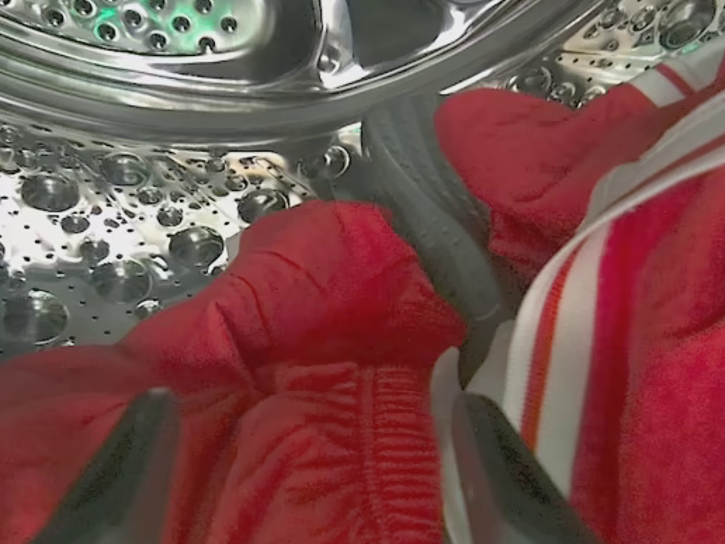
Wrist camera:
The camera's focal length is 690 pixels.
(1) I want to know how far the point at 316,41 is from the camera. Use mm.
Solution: 335 millimeters
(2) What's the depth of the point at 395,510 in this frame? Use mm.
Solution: 126 millimeters
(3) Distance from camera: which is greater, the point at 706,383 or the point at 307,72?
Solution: The point at 307,72
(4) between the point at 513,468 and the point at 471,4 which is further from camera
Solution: The point at 471,4
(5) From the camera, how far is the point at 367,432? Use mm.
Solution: 137 millimeters
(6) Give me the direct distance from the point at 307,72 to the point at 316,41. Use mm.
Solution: 15 millimeters
